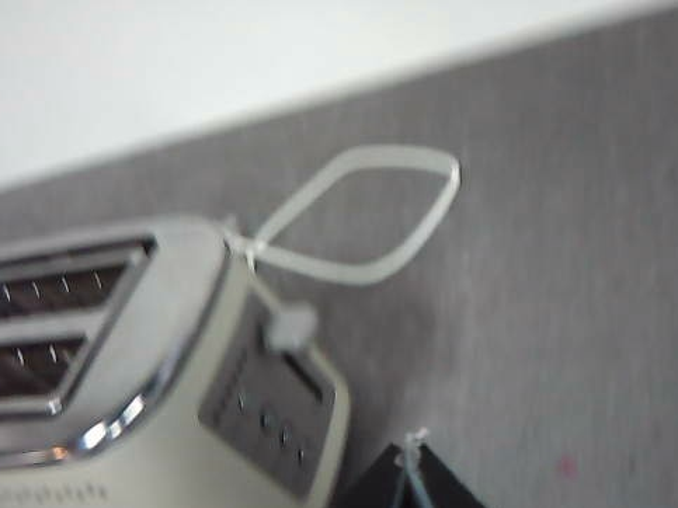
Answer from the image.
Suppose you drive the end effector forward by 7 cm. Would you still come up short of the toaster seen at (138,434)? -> Yes.
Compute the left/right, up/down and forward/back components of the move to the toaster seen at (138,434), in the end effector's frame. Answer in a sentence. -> It's 11.9 cm to the left, 6.7 cm down and 12.6 cm forward in the gripper's frame.
